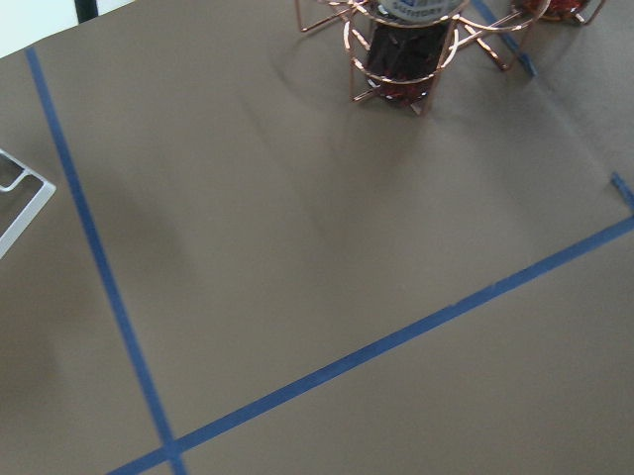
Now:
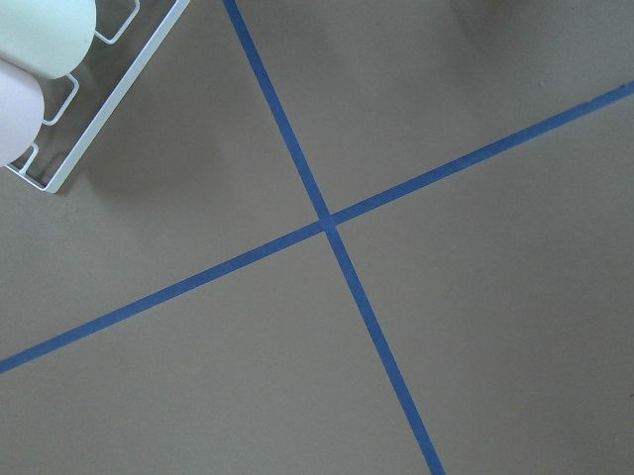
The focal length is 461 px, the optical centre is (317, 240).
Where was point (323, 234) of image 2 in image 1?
[166, 463]
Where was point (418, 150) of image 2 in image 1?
[274, 363]
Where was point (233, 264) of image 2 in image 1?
out of view
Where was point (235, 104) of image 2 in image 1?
[79, 314]
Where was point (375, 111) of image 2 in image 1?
[229, 319]
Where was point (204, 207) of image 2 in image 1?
[35, 434]
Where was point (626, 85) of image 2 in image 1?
[491, 285]
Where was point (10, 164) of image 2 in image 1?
out of view
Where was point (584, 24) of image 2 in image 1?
[444, 221]
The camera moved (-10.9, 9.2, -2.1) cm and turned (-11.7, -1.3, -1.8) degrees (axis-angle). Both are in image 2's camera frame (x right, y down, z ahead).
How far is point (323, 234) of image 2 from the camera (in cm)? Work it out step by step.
Same point in image 1: (166, 463)
Lens distortion: small
Corrected for the turn = (166, 463) rotated by (11.7, 1.3, 1.8) degrees = (183, 351)
Parallax in x = 183 - 323 = -140 px
Pixels from centre = 183 - 317 = -134 px
Depth = (focal length * move right - pixels from centre * move ahead) / parallax = (461 * (-10.9) - (-134) * (-2.1)) / (-140) = (-5024.9 - 281.4) / (-140) = -5306.3 / (-140) = 37.9 cm
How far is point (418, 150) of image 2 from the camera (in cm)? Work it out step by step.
Same point in image 1: (274, 363)
Lens distortion: small
Corrected for the turn = (274, 363) rotated by (11.7, 1.3, 1.8) degrees = (284, 265)
Parallax in x = 284 - 418 = -134 px
Pixels from centre = 284 - 317 = -33 px
Depth = (focal length * move right - pixels from centre * move ahead) / parallax = (461 * (-10.9) - (-33) * (-2.1)) / (-134) = (-5024.9 - 69.3) / (-134) = -5094.2 / (-134) = 38.0 cm
